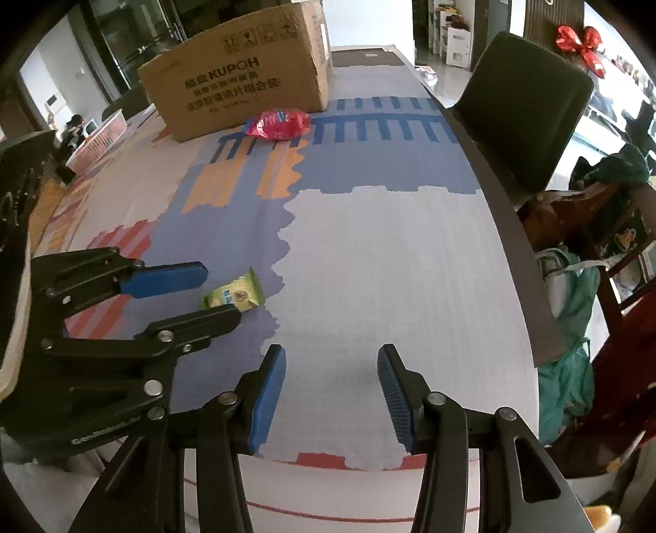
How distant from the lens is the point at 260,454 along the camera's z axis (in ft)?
0.370

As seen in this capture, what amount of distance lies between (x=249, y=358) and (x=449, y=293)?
12.8 cm

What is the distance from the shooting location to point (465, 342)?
0.423ft

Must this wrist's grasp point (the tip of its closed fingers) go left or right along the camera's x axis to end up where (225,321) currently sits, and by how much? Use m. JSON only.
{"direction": "left", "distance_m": 0.058}

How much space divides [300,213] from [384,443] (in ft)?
0.537

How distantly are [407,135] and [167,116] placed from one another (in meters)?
0.320

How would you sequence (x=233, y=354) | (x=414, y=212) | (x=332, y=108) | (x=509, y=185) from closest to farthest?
(x=233, y=354) < (x=414, y=212) < (x=332, y=108) < (x=509, y=185)

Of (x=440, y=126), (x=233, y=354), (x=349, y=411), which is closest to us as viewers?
(x=349, y=411)

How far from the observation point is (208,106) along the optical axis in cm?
23.8

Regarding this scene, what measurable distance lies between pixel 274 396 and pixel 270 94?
1.000ft

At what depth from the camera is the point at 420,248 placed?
0.160 m

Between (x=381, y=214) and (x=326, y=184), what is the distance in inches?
2.17

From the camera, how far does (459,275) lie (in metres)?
0.148

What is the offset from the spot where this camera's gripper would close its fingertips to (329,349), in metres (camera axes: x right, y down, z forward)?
(-0.002, 0.001, 0.010)

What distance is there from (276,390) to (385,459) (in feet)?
0.225

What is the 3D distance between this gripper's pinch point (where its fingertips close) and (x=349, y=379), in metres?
0.018

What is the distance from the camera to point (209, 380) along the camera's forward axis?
0.451 ft

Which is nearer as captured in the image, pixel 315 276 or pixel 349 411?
pixel 349 411

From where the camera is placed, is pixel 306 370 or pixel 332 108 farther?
pixel 332 108

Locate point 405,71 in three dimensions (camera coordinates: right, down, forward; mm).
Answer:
(128, -368, 313)

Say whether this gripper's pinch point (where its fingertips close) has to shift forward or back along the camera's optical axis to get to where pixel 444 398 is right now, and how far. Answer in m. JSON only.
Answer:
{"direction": "back", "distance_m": 0.056}

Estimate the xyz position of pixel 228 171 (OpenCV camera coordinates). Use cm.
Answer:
(-10.8, -11.5, 22.9)

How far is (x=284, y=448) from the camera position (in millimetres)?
114

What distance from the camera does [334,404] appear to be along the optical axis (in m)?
0.123

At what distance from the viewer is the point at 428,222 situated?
0.168m

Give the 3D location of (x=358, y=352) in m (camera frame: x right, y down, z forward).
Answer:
(0.015, 0.039, 0.136)

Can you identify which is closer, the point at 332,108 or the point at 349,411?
the point at 349,411
